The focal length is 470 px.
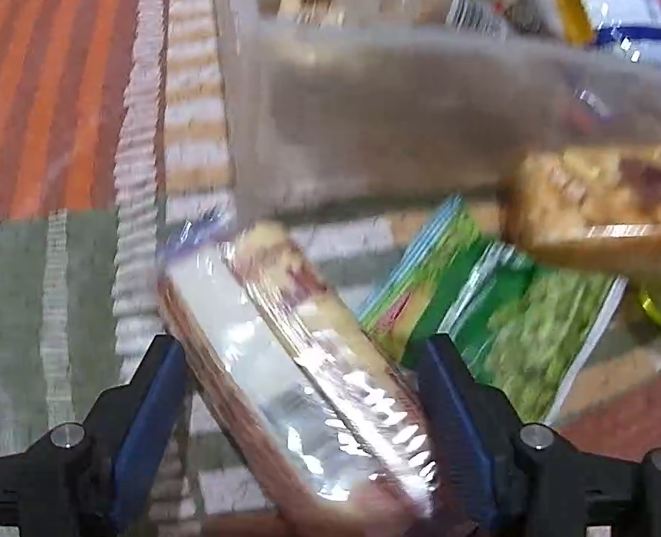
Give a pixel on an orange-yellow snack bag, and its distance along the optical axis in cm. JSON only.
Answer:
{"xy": [610, 205], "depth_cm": 13.7}

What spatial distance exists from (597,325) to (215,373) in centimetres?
11.1

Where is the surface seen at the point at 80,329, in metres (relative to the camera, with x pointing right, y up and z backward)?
(-0.082, -0.022, -0.139)

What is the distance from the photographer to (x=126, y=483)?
2.83 inches

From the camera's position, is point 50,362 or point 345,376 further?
point 50,362

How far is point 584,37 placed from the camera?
12.9 centimetres

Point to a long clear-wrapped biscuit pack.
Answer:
(296, 380)

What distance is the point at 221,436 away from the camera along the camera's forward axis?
0.424ft

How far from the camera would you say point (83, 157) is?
170 millimetres

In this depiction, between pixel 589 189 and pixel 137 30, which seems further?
pixel 137 30

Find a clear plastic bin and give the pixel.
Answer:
(380, 113)

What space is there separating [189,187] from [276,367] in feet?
0.28

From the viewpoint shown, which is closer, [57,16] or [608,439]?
[608,439]

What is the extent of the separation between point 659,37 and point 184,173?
0.758 ft

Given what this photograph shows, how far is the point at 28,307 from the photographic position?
139mm

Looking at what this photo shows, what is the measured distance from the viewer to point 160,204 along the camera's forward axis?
0.16 m

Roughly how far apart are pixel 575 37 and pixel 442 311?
0.10 metres

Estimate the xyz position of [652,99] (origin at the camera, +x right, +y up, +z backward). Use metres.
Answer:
(0.140, 0.068, -0.157)

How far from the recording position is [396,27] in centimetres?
11.1

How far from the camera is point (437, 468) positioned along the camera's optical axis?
0.10 m
